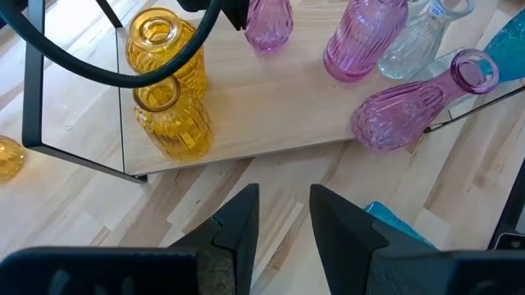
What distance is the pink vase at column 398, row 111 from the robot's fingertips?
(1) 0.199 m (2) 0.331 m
(1) 0.199 m
